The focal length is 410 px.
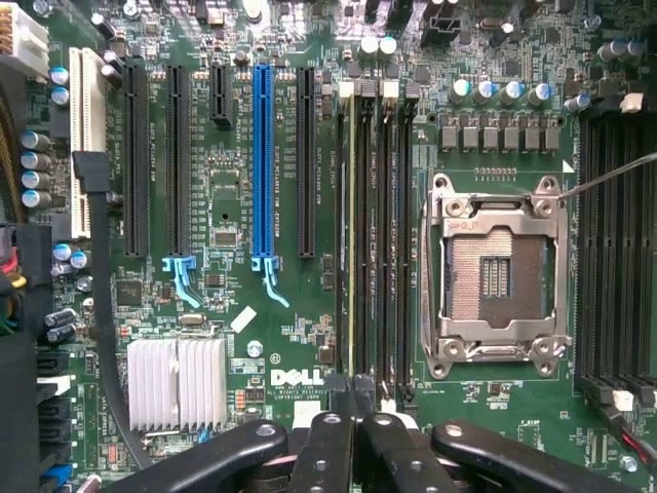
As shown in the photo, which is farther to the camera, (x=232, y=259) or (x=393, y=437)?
(x=232, y=259)

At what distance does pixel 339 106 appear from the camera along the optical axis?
0.188m

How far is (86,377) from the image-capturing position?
0.651ft

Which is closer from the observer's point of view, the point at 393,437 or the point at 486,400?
the point at 393,437

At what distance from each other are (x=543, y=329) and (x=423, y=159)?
10.5 cm

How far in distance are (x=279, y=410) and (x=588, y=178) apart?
0.640 feet

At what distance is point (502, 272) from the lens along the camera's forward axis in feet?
0.665

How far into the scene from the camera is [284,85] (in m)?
0.198

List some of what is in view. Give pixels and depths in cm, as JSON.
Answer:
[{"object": "motherboard", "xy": [237, 154], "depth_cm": 19.8}, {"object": "empty processor socket", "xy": [498, 271], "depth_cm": 20.3}, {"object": "ram", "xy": [351, 236], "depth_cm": 19.9}]

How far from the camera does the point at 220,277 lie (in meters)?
0.199

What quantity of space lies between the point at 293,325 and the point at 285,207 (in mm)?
58

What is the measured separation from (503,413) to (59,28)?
0.959ft

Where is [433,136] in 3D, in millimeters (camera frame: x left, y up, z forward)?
(-53, 58, 202)

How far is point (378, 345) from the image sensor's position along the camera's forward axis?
0.201 meters

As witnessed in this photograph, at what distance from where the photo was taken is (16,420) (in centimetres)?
16.3

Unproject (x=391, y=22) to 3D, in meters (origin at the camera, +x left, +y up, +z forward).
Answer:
(-0.032, 0.114, 0.198)

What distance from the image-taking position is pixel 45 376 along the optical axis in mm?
195
